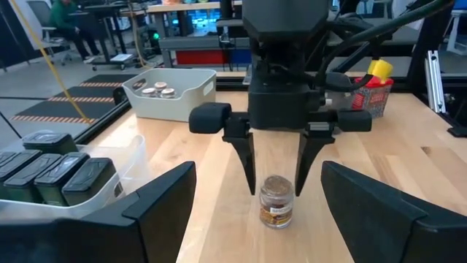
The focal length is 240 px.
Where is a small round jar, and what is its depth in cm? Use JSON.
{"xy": [276, 193], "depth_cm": 26.6}
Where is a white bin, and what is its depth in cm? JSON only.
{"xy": [179, 77], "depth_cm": 61.6}
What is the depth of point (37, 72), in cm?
427.6
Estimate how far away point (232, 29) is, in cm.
95.9
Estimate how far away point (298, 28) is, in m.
0.162
